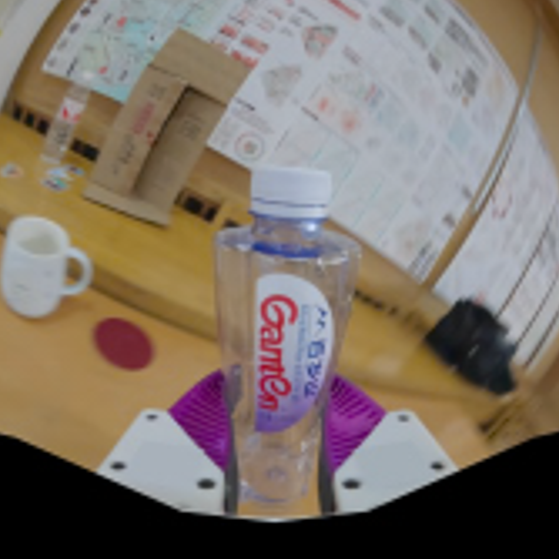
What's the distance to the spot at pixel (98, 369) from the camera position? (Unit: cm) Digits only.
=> 28.1
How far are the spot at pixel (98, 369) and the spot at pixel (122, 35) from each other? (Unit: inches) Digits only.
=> 34.7
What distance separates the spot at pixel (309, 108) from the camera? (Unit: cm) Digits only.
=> 75.6
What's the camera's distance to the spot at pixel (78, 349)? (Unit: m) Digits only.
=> 0.281
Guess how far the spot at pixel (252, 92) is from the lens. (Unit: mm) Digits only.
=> 700
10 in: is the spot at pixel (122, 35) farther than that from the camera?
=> yes
